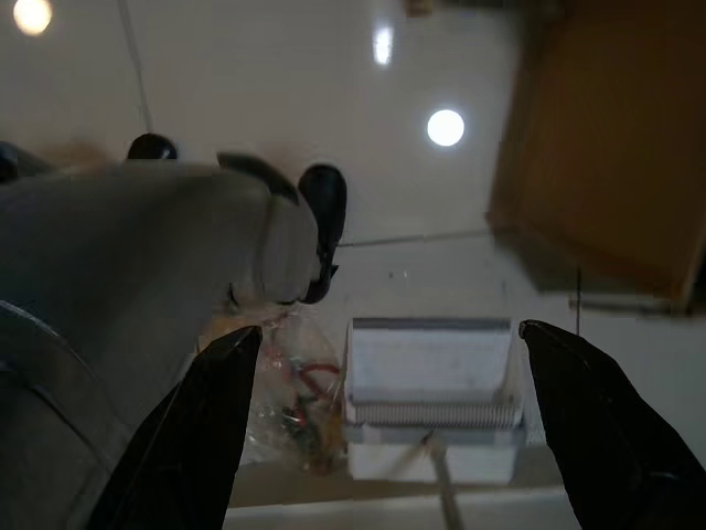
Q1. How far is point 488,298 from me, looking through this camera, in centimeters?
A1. 64.3

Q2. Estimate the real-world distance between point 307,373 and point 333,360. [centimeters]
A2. 4.7

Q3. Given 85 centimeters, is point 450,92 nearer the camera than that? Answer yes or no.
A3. yes

